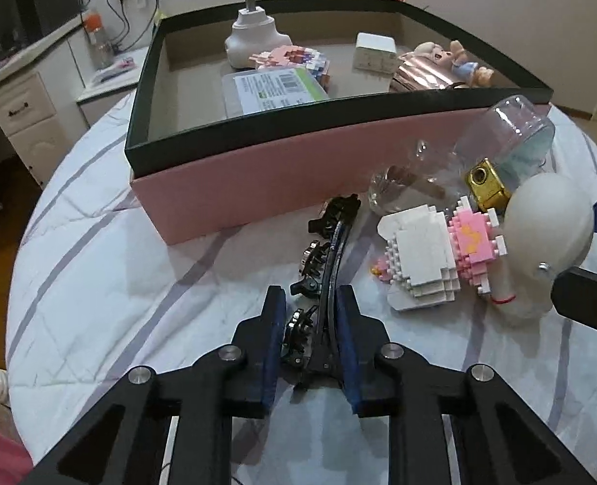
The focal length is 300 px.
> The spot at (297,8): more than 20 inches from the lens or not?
no
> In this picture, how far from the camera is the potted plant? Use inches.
can't see any potted plant
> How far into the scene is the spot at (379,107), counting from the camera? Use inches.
5 inches
